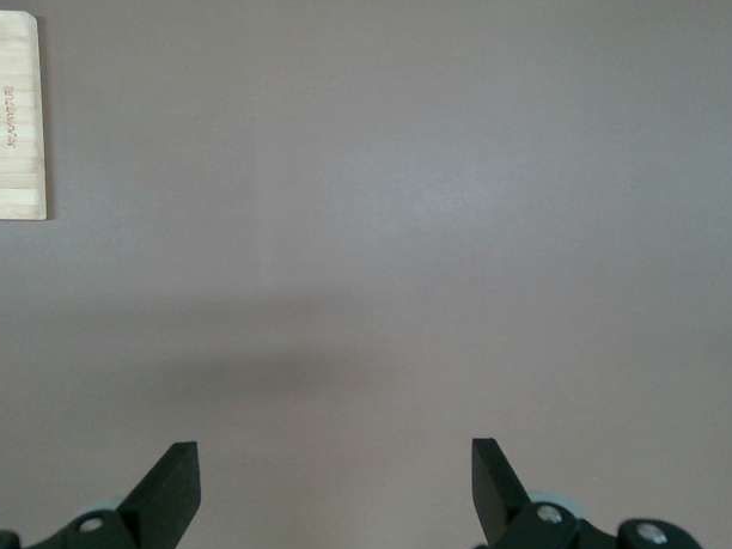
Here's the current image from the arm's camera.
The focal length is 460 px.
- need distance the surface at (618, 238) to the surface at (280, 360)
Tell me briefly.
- Just about 452 millimetres.
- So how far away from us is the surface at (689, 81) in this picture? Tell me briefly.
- Approximately 565 millimetres.
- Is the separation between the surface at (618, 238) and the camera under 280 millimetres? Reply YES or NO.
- NO
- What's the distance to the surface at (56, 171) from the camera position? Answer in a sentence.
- Its depth is about 558 millimetres.
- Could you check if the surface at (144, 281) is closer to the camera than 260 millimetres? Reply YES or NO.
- NO
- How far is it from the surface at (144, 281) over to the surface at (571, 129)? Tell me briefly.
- ~559 millimetres
